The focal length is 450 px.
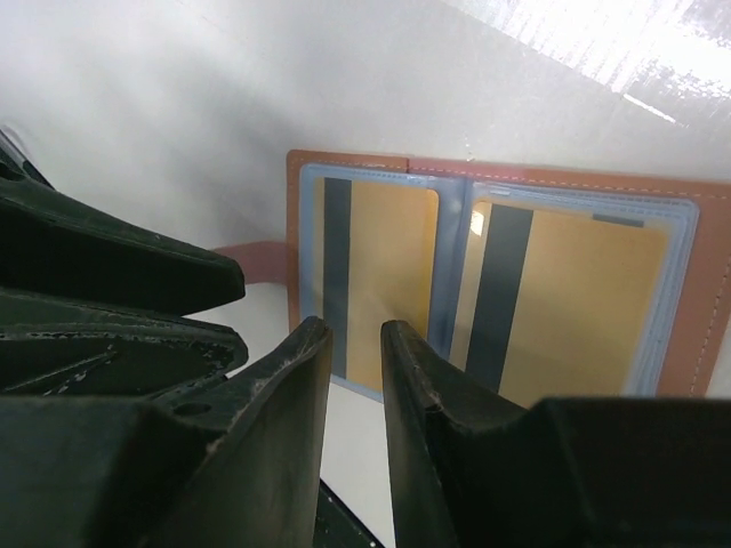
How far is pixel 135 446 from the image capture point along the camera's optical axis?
0.102 feet

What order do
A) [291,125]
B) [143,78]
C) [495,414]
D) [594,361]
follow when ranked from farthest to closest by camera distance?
[143,78], [291,125], [594,361], [495,414]

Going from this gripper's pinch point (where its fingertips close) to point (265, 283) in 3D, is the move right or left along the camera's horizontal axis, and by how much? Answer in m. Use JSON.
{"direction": "left", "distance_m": 0.045}

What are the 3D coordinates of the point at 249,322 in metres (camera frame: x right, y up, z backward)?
(-0.059, -0.027, -0.234)

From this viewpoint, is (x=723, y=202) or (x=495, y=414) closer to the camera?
(x=495, y=414)

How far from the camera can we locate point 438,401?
77 millimetres

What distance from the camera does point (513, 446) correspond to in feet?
0.11

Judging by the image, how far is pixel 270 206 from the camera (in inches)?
8.08

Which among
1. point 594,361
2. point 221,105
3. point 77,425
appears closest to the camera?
point 77,425

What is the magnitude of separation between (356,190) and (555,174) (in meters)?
0.07

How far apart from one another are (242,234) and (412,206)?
0.317 ft

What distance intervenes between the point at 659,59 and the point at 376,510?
0.21 metres

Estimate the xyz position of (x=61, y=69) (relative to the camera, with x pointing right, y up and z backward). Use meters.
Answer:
(-0.190, 0.127, -0.280)

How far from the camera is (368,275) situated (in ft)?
0.59

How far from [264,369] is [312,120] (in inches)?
4.66

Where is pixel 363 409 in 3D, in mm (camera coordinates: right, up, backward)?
(1, -63, -204)

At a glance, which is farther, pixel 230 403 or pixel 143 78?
pixel 143 78

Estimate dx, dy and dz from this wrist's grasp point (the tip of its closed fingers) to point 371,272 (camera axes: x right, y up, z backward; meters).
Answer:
(0.006, 0.018, -0.030)

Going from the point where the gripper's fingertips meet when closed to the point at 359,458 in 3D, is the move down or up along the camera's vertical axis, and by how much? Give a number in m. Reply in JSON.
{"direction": "down", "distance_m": 0.071}

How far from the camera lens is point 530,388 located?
15.3cm

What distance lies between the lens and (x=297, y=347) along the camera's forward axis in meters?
0.11

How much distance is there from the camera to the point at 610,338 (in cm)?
13.3

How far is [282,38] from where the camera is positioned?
0.589 feet

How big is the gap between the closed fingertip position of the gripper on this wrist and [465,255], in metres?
0.04

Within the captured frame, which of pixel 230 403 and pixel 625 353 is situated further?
pixel 625 353

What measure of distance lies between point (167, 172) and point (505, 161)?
0.600 ft

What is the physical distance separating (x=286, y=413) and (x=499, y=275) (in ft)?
0.33
